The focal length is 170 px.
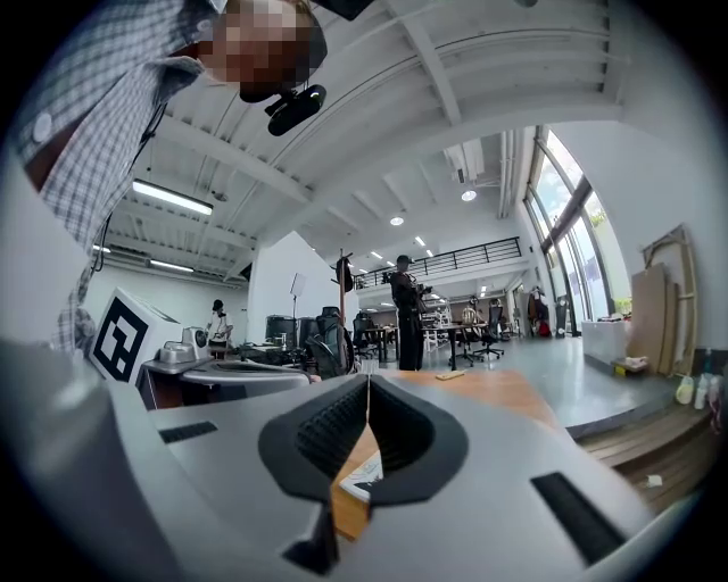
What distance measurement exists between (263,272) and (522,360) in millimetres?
4835

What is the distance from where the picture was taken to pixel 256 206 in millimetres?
2201

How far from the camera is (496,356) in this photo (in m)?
2.68

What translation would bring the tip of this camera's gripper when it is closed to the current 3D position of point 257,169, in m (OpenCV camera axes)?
(-1.192, -1.378, 1.332)

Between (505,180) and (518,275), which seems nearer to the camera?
(505,180)

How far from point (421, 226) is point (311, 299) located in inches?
177.97

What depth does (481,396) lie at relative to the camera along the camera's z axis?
0.53 metres

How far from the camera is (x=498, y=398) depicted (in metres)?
0.48

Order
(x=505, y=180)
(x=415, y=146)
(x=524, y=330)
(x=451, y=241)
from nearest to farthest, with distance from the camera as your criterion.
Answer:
(x=415, y=146) → (x=505, y=180) → (x=524, y=330) → (x=451, y=241)

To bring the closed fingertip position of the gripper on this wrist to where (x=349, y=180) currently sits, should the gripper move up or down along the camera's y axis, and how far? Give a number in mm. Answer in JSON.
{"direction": "up", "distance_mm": 1290}

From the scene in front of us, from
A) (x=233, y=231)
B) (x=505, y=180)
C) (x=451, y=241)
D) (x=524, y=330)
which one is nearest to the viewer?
(x=233, y=231)

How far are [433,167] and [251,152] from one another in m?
4.29

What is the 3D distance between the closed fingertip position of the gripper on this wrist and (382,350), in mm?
4292

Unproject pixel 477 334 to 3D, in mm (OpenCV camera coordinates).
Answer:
(1841, 724, 2594)

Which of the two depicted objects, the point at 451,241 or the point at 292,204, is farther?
the point at 451,241

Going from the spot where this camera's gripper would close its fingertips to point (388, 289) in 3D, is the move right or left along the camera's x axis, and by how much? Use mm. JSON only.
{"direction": "right", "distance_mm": 697}

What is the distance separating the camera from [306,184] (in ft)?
6.58

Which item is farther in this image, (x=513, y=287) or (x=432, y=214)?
(x=432, y=214)

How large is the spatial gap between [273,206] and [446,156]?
414.6 centimetres

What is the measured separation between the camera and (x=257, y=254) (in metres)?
3.02

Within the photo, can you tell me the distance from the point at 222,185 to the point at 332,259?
4.43 m

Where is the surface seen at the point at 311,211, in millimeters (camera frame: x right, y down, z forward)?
(-787, -1102, 2173)

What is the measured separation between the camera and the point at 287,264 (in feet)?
11.76

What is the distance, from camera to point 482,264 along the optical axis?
5.12 m

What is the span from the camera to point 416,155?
4.570 ft

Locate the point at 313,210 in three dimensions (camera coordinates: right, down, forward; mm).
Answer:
(-752, -1112, 2162)

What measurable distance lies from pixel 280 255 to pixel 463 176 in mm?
5098
